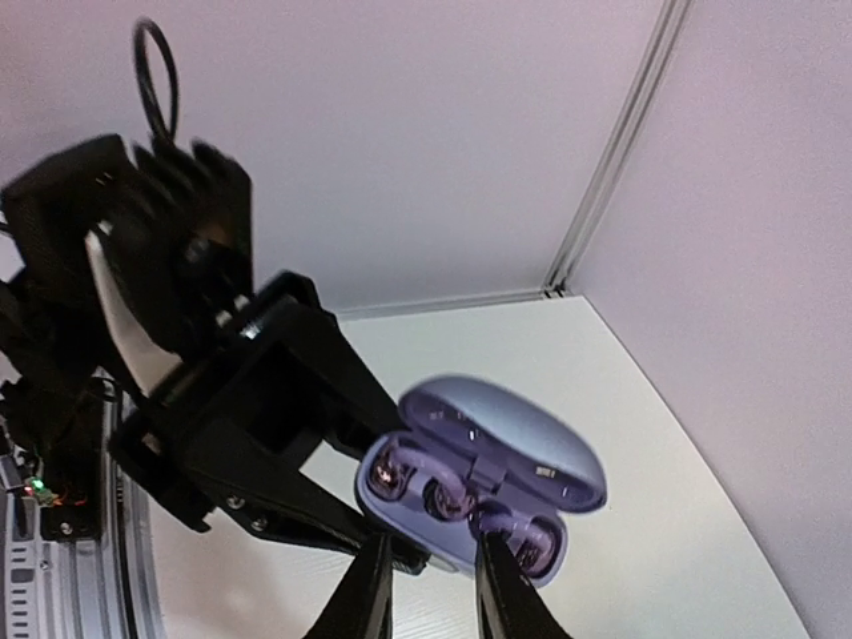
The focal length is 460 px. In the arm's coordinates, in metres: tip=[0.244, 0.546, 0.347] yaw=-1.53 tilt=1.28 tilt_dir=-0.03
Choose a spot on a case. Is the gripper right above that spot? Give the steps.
Case: pixel (481, 442)
Spot straight below the gripper: below the image
Gap right in the image ≈ 0.012 m
Gap up in the image ≈ 0.029 m
Image right, in the arm's axes = (cos(yaw), sin(yaw)) = (cos(-1.53), sin(-1.53)) = (0.041, -0.999)
Image up, in the arm's axes = (-sin(yaw), cos(yaw)) = (0.999, 0.041)
Move = gap right * image right + gap up * image up = 0.012 * (0.041, -0.999) + 0.029 * (0.999, 0.041) = (0.029, -0.011) m
Target = tip + move = (0.244, 0.546) + (0.029, -0.011) = (0.273, 0.535) m
Distance to move = sqrt(0.029^2 + (-0.011)^2) = 0.031 m
Lined up (within 0.02 m)? 0.031 >= 0.02, so no
